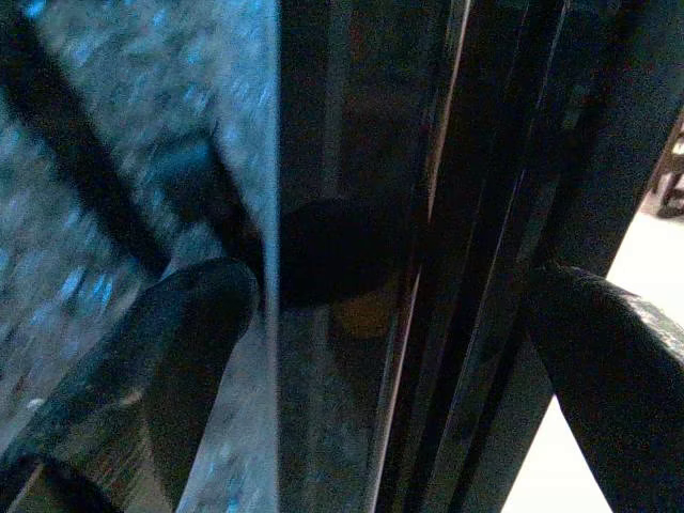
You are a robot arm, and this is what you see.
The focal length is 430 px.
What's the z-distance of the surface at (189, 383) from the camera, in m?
About 0.069m.
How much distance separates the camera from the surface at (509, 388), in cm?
I'd estimate 13.4cm.
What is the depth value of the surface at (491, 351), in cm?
Approximately 12.7cm.
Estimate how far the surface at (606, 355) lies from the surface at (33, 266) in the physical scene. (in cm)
It's about 10.6cm.
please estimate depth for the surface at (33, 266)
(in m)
It's about 0.083m away.
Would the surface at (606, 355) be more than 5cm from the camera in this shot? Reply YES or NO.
YES
